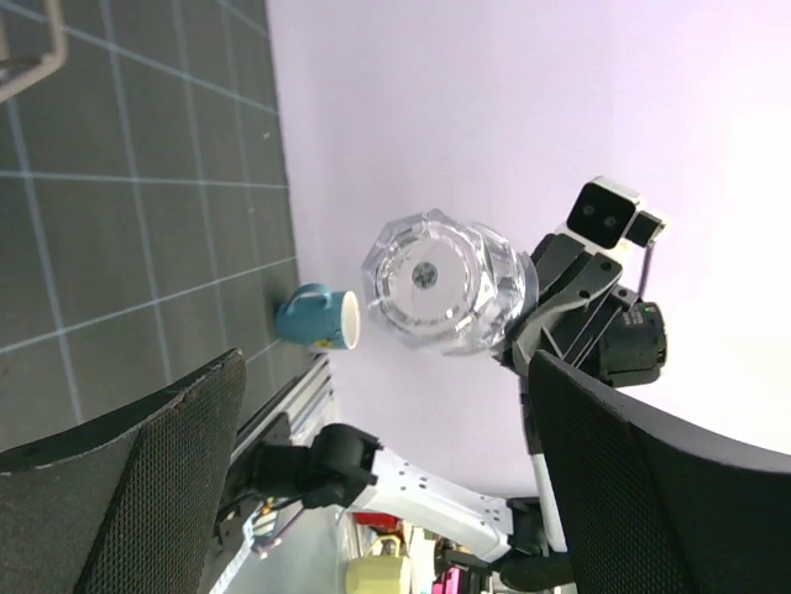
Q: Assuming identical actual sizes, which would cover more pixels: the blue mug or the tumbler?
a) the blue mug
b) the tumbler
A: b
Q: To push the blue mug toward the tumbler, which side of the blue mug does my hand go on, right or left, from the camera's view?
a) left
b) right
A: a
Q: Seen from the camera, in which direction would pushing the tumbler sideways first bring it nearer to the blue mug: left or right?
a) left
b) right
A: a
